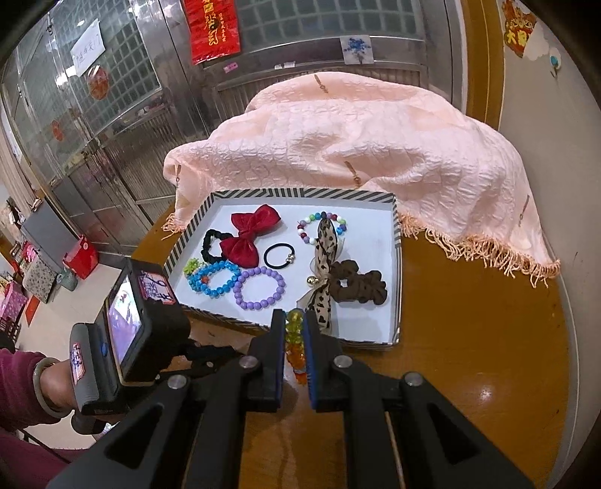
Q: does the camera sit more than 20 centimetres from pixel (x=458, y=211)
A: yep
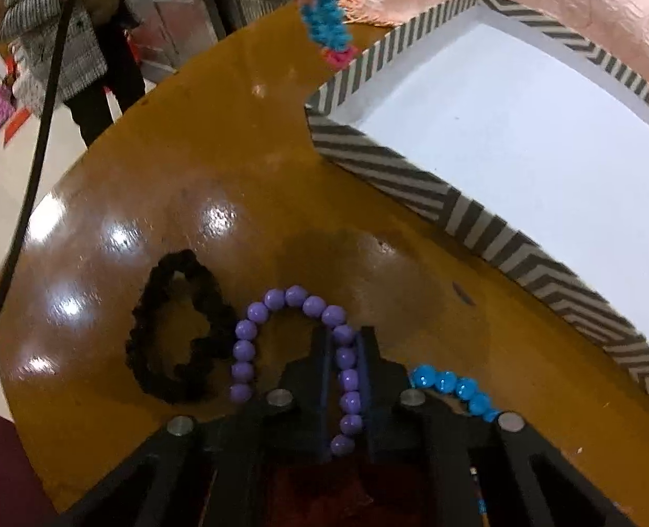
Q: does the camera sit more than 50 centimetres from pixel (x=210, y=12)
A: yep
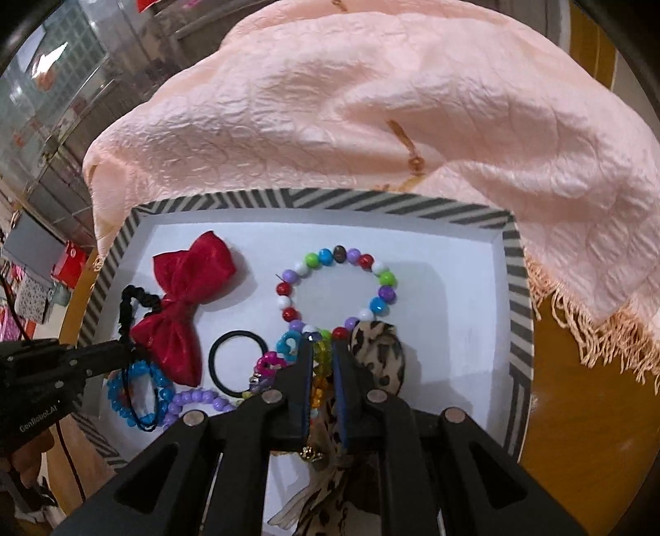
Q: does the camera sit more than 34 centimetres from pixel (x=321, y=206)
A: nope
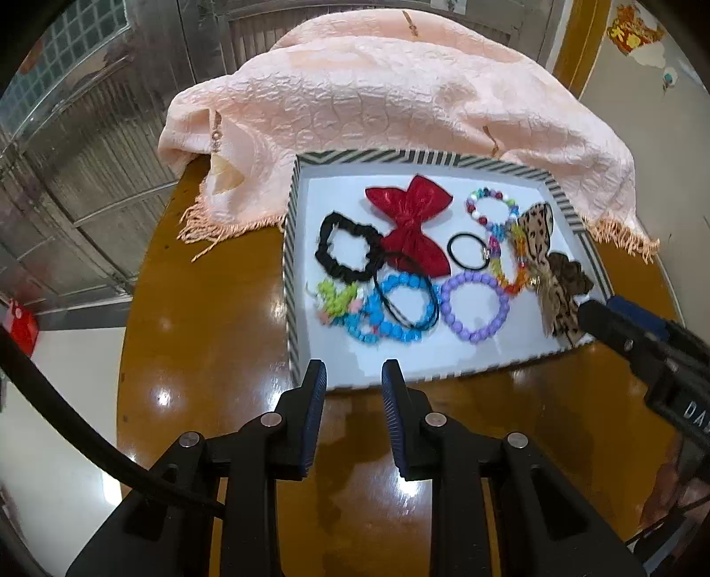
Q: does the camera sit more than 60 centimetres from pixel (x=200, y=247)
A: nope
